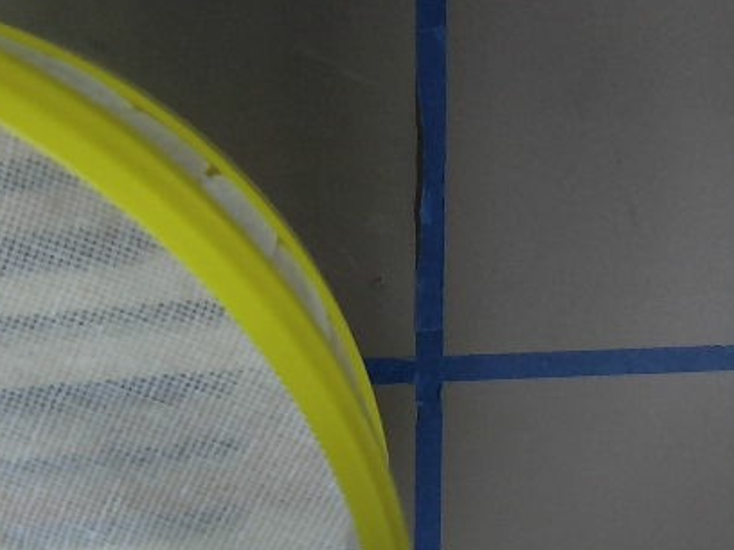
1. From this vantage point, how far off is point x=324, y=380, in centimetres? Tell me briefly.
That's 11.5 centimetres.
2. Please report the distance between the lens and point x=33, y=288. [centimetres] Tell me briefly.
14.1 centimetres or so.
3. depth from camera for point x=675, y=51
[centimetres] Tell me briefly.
Approximately 28.4 centimetres.
